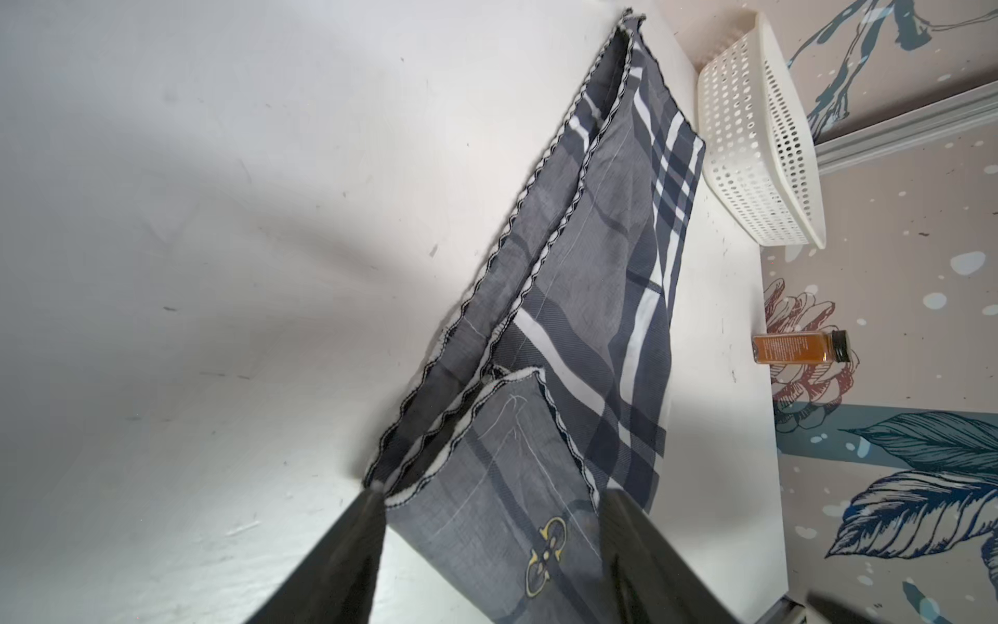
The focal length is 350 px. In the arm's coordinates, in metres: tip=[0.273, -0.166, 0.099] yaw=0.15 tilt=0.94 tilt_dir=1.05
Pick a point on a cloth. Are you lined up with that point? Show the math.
Cloth: at (528, 425)
Spot straight below the gripper: (372, 458)
Offset right in the picture: about 0.085 m
Offset up in the picture: about 0.009 m
Picture right, in the arm's axes = (cos(yaw), sin(yaw)) = (cos(0.15), sin(0.15)) = (0.989, 0.149)
Picture up, in the arm's axes = (-sin(yaw), cos(yaw)) = (-0.149, 0.989)
Move = offset right * picture right + offset up * picture up = 0.085 * (0.989, 0.149) + 0.009 * (-0.149, 0.989) = (0.083, 0.022) m
New position = tip + move = (0.273, -0.166) + (0.083, 0.022) = (0.356, -0.144) m
Length of the move = sqrt(0.083^2 + 0.022^2) = 0.086 m
Lined up (within 0.02 m)? 0.086 >= 0.02, so no
